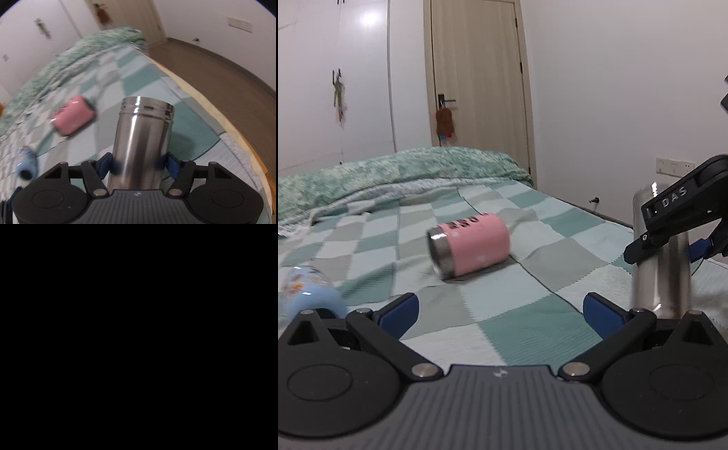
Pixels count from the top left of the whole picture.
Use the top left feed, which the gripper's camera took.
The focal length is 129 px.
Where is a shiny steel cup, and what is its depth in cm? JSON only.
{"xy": [141, 138], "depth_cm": 10.5}
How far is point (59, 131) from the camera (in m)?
0.299
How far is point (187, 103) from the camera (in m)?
0.209
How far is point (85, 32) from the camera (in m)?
1.387
